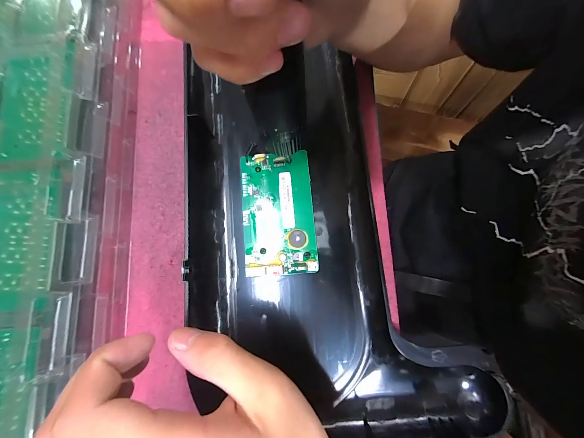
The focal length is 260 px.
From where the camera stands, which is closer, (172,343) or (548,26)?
(172,343)

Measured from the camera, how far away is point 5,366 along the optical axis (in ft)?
0.568

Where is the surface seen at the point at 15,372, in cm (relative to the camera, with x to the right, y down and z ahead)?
(-18.2, 10.1, 17.2)

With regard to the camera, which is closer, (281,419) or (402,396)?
(281,419)

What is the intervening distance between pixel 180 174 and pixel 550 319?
0.374m

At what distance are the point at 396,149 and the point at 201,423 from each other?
86.1 centimetres

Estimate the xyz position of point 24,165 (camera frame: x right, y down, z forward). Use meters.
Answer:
(-0.213, -0.042, 0.207)

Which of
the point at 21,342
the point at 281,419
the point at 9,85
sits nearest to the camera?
the point at 281,419

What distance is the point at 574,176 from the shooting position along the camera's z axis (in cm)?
21.4

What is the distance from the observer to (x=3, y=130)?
217mm

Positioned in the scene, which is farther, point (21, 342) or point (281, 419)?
point (21, 342)

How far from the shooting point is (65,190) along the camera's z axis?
20.7 centimetres

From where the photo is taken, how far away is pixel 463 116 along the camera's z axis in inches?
18.94

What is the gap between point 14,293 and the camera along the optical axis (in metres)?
0.188

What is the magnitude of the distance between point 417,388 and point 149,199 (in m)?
0.270

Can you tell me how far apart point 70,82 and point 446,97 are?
52.1 cm

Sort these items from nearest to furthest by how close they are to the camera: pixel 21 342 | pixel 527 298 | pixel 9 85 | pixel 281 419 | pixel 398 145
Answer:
pixel 281 419 < pixel 21 342 < pixel 9 85 < pixel 527 298 < pixel 398 145

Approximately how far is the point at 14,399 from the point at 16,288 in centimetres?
7.2

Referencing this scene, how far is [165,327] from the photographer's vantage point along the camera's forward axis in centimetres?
21.6

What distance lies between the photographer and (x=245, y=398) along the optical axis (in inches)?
4.51

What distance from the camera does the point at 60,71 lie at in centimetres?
22.1

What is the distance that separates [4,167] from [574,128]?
0.482 m

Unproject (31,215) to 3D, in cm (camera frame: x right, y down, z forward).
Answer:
(-19.9, -0.2, 19.9)
